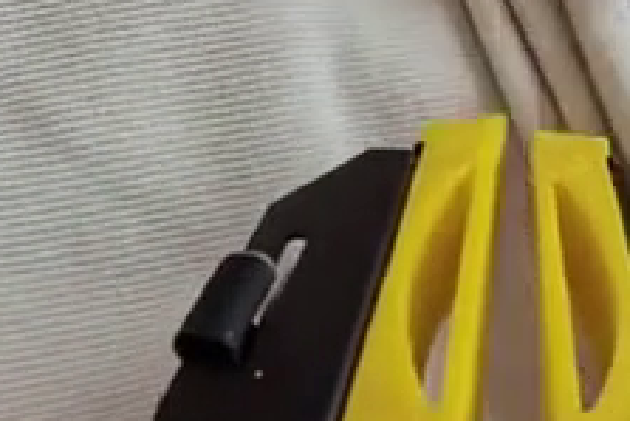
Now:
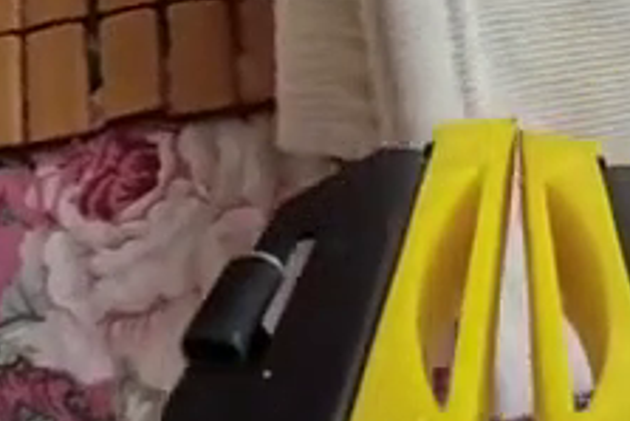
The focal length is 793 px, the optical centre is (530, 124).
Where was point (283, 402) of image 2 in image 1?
on the gripper
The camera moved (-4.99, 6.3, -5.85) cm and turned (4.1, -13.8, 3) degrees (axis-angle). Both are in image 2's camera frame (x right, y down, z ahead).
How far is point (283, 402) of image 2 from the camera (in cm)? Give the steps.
Match in image 1: it moves with the camera, so can't triangulate
Estimated depth ≈ 7.6 cm
